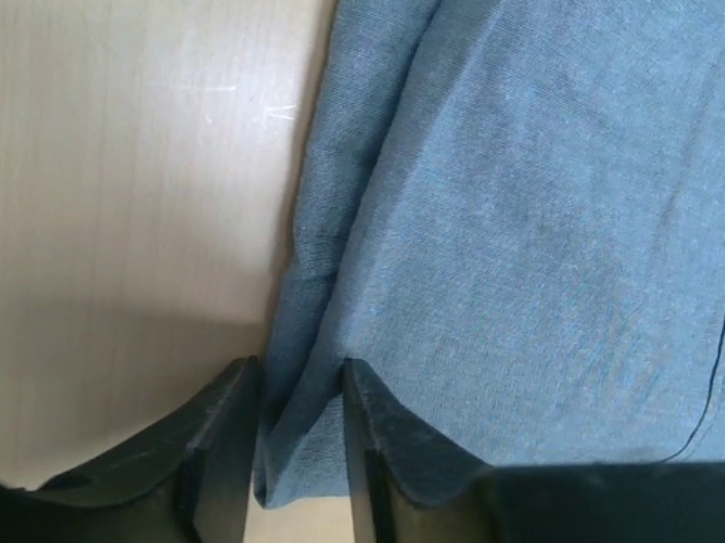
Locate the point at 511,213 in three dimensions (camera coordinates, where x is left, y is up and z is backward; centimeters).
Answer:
(-3.7, 1.4, -14.9)

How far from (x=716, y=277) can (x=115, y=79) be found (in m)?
0.197

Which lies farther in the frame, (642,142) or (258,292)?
(642,142)

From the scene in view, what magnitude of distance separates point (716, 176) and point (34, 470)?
209mm

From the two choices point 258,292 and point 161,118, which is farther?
point 258,292

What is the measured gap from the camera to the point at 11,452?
4.70 inches

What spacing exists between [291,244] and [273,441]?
48 millimetres

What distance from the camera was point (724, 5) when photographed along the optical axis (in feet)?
0.554

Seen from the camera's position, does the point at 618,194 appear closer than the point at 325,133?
No

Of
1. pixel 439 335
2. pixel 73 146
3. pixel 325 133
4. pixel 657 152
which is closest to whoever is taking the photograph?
pixel 73 146

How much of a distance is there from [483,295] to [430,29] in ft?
0.213

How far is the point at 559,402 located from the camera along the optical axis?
18.1 centimetres

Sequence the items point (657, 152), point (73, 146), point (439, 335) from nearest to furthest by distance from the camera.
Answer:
point (73, 146) → point (439, 335) → point (657, 152)

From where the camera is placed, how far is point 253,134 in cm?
12.8

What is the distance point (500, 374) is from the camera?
0.166 meters

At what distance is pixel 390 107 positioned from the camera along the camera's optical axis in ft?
0.438

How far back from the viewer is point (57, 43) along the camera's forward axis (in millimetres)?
102

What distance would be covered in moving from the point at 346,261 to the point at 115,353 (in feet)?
0.184

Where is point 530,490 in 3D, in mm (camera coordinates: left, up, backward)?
(-9, -12, -33)

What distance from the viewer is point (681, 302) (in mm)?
197

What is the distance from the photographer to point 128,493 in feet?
0.206

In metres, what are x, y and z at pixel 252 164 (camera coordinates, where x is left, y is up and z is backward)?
(0.025, 0.024, -0.129)
